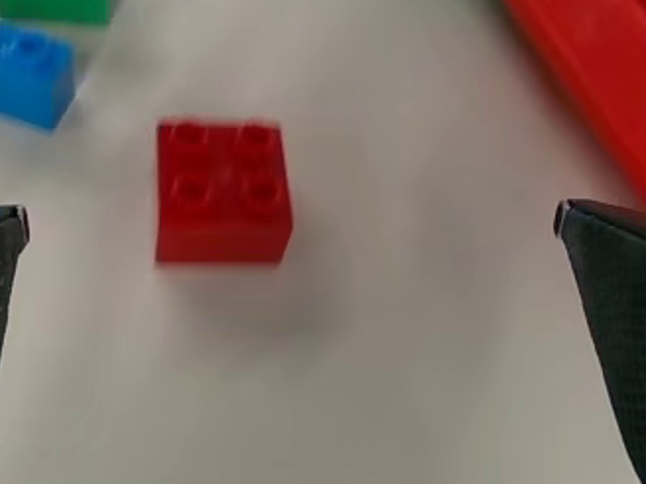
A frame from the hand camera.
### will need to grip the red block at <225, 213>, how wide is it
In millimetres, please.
31 mm

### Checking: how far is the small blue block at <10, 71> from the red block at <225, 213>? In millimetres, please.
68 mm

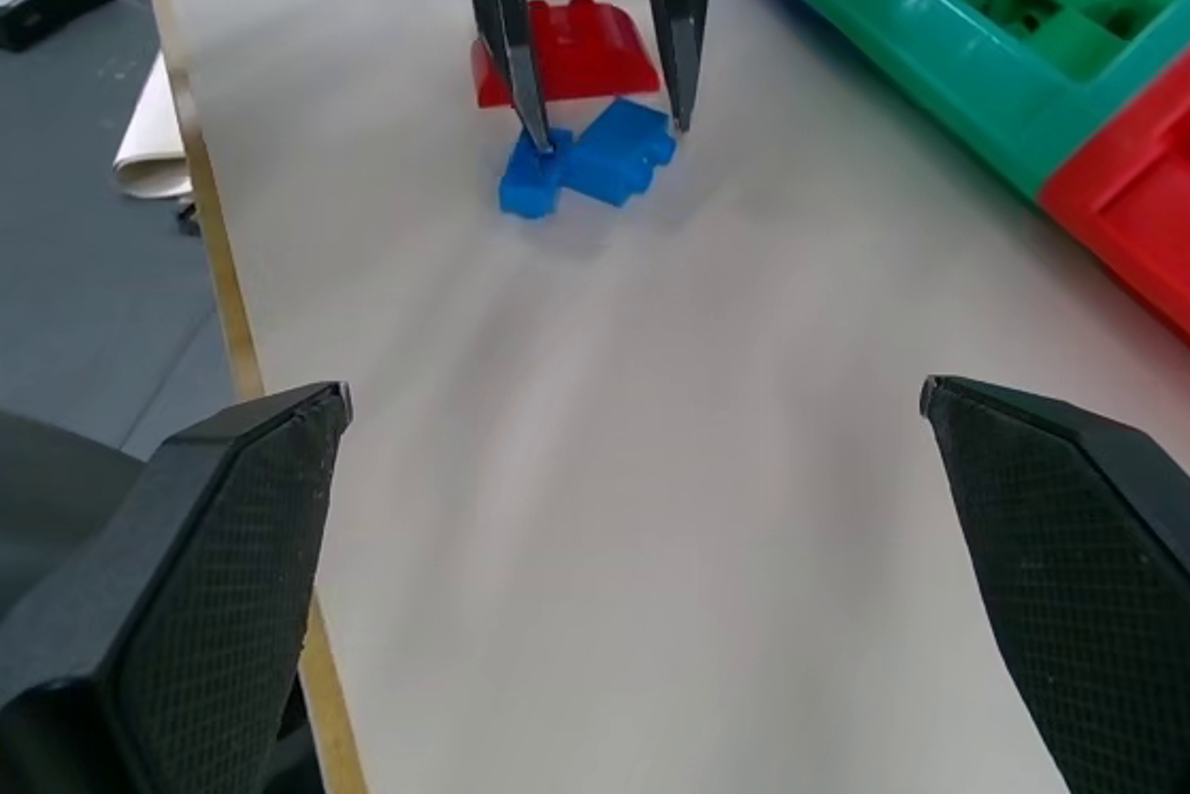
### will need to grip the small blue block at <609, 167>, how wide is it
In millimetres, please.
25 mm

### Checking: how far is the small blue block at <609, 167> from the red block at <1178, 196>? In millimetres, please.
145 mm

